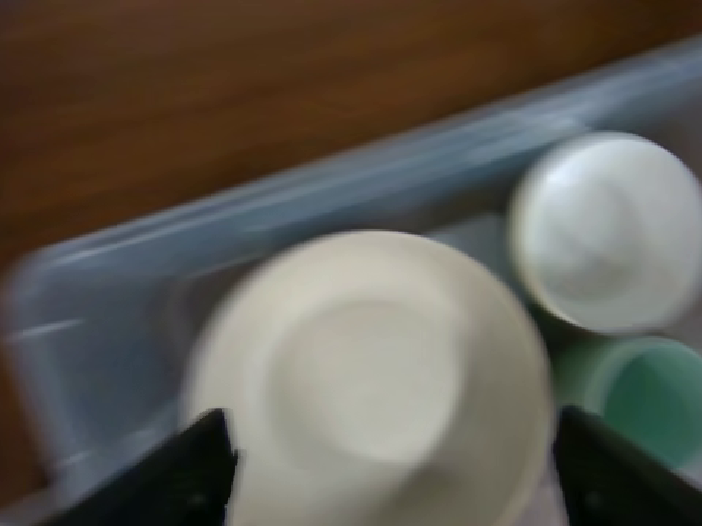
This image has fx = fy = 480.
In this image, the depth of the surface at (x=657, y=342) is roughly 26 centimeters.
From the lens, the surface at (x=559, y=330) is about 33 centimeters away.
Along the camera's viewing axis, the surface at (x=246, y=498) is 28 centimeters out.
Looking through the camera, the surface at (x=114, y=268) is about 24 centimeters away.
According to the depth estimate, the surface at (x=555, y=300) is 30 centimeters from the camera.
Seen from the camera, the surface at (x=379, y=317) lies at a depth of 32 centimeters.
